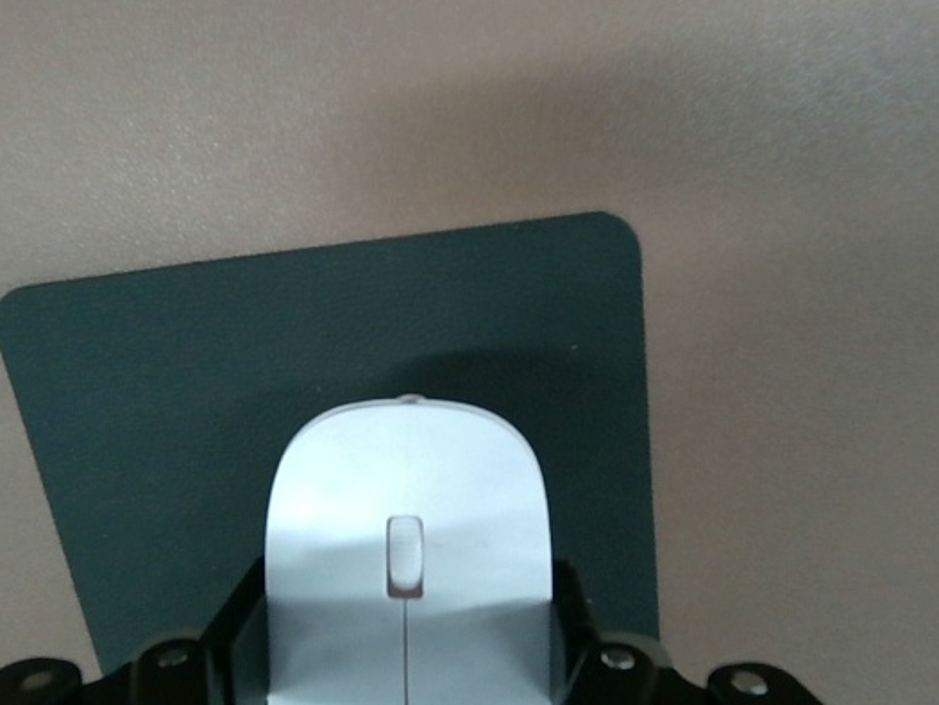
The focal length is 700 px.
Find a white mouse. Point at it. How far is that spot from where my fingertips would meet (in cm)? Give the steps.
Where the fingertips would meet: at (412, 617), depth ≈ 16.4 cm
White mouse: at (408, 544), depth ≈ 12.8 cm
Forward = object depth − fingertip depth = 12.8 − 16.4 = -3.6 cm
Right of the fingertips ≈ 0.2 cm
Down from the fingertips ≈ -2.7 cm
Total distance = √(forward² + right² + down²) = √((-3.6)² + 0.2² + (-2.7)²) = 4.5 cm
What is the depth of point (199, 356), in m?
0.18
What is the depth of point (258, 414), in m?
0.18
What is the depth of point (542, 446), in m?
0.18
